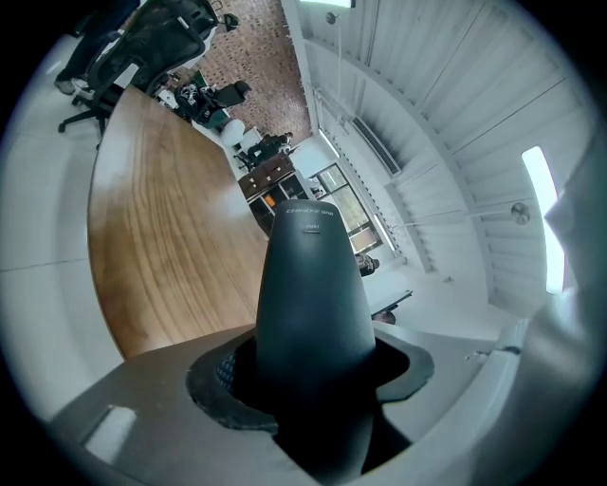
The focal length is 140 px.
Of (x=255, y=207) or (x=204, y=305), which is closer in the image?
(x=204, y=305)

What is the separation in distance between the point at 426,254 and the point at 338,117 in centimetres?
358.9

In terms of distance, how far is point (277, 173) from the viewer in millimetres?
1538

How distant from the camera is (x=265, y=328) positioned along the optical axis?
0.078m

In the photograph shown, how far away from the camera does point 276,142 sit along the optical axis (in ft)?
8.829

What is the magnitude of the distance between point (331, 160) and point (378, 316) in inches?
175.72

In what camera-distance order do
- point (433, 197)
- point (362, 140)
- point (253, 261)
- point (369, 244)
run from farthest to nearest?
point (369, 244) → point (362, 140) → point (433, 197) → point (253, 261)

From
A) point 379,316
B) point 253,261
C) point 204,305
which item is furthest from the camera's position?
point 379,316

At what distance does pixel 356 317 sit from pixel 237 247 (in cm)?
39.7

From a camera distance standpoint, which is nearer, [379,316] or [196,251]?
[196,251]

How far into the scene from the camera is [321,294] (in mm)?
79

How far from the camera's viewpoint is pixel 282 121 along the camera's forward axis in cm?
323.4

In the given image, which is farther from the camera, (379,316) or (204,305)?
(379,316)

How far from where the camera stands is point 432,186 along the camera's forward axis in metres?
1.635

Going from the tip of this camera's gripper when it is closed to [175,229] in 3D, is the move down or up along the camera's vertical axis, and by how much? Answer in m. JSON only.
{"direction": "up", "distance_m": 0.083}

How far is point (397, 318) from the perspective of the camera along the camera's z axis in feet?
7.603

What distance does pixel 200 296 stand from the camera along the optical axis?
21.8 cm

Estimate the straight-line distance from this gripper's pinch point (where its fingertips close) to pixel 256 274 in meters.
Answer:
0.351

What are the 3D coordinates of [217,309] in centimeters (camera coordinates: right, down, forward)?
(-17.1, 12.8, 23.7)

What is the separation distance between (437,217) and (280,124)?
4.358m

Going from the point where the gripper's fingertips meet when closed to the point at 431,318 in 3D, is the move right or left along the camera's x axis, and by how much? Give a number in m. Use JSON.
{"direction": "right", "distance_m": 2.085}

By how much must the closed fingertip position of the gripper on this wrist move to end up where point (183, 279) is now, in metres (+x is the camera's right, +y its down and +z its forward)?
(-0.223, 0.009, 0.092)

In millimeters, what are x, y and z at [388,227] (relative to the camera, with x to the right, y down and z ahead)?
(2432, -489, 3884)

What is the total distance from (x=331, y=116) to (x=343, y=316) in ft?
13.188

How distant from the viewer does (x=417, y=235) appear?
2.649 meters

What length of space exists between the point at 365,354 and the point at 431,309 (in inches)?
119.93

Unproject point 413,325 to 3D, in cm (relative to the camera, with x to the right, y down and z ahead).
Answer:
(186.6, 140.9, 193.4)
